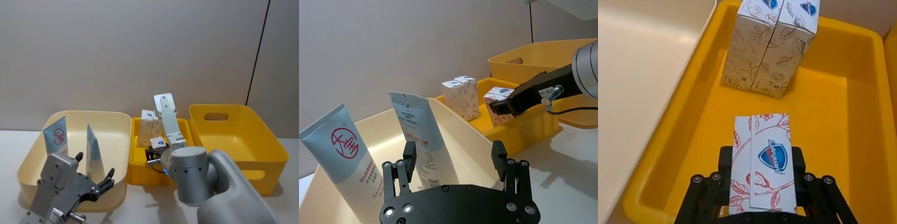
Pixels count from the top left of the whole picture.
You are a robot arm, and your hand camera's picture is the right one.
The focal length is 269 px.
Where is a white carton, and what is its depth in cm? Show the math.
Pixel: (764, 144)
Edges: (732, 164), (792, 163)
Size in the image = sqrt((792 - 732)^2 + (164 - 163)^2) = 60 px
Actual size: about 3.4 cm
Depth = focal length * actual size / size in the image = 269 * 3.4 / 60 = 15.2 cm
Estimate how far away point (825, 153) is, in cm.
27.4
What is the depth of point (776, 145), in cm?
15.4
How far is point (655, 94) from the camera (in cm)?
29.7
